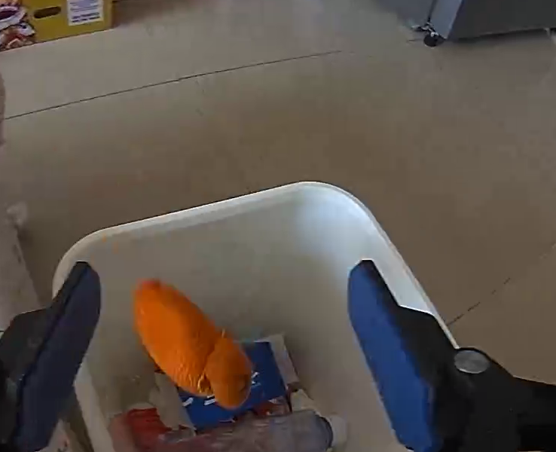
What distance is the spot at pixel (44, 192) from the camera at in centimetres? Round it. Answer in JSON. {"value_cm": 60}
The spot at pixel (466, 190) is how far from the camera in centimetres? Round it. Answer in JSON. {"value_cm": 77}
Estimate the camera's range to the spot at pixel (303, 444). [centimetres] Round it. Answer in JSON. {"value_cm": 41}
